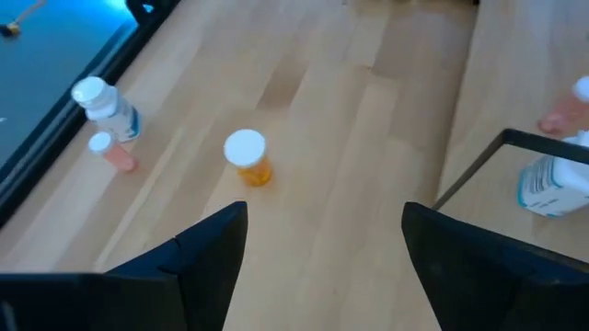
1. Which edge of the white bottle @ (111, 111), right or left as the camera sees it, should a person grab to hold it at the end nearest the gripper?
right
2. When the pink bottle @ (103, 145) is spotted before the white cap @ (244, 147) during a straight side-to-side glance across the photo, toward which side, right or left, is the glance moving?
right
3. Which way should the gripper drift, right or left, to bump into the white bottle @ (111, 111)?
left
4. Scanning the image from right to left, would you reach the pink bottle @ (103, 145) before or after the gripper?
after
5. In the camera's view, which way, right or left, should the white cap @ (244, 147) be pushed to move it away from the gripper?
left
